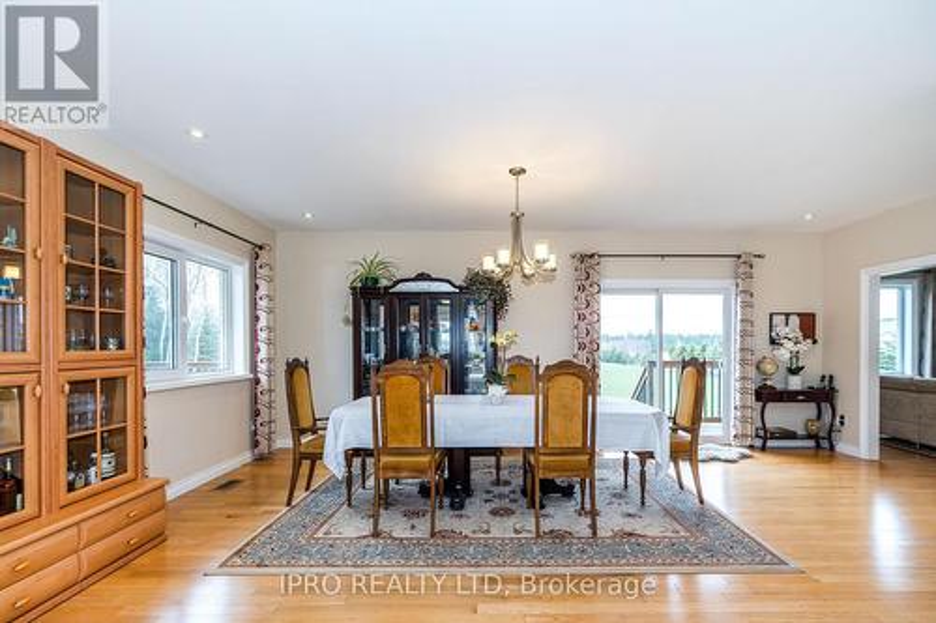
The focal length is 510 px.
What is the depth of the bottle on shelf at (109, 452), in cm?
285.2
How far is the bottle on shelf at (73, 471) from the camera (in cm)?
261.5
